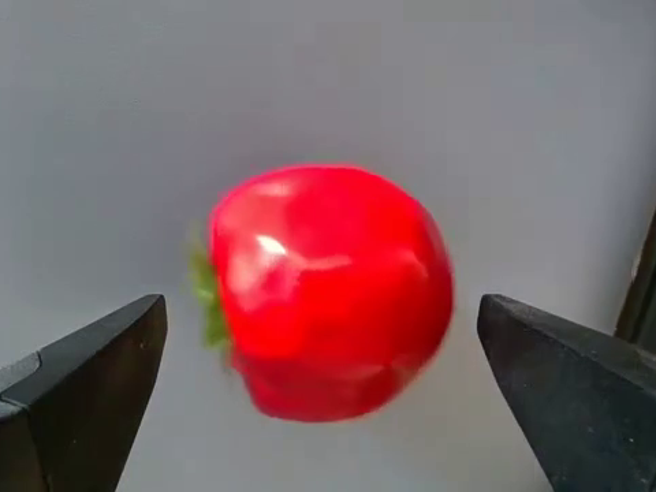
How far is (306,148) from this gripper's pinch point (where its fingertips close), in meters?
0.07

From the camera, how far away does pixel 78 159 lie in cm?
14.2

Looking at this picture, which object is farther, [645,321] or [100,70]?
[645,321]

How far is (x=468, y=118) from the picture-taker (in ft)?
0.56

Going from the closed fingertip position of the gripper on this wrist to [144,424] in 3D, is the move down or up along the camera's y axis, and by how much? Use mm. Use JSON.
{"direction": "down", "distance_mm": 51}

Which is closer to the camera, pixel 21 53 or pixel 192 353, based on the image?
pixel 21 53

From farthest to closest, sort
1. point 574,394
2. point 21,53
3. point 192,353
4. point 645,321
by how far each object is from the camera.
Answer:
point 645,321
point 192,353
point 21,53
point 574,394

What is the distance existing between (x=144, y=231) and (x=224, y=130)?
0.04 meters

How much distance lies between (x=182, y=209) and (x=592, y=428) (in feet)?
0.42

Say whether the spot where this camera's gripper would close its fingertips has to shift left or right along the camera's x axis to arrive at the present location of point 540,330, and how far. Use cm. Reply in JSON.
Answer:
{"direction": "right", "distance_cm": 3.9}

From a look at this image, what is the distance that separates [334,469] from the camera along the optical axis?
191 millimetres

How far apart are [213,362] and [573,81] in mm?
174

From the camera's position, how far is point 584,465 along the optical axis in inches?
3.09

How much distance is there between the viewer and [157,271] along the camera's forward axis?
15.6 centimetres

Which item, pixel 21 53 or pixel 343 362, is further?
pixel 21 53

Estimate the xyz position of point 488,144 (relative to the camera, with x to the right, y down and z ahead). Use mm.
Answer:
(60, -39, 173)

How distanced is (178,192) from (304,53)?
0.210ft

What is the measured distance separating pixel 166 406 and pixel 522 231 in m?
0.16

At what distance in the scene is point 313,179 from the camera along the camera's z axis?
10.9 cm

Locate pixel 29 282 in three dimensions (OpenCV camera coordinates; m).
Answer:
(-0.105, 0.013, 0.147)

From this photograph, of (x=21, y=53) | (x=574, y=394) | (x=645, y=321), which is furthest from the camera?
(x=645, y=321)

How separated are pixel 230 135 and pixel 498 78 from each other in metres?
0.10

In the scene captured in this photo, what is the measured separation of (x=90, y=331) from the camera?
80 millimetres

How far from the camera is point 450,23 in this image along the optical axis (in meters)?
0.16

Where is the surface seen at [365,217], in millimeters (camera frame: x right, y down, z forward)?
(8, -6, 102)

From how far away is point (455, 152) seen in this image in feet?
0.56

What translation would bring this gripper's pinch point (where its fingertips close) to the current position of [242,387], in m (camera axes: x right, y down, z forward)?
(-0.036, 0.037, 0.063)
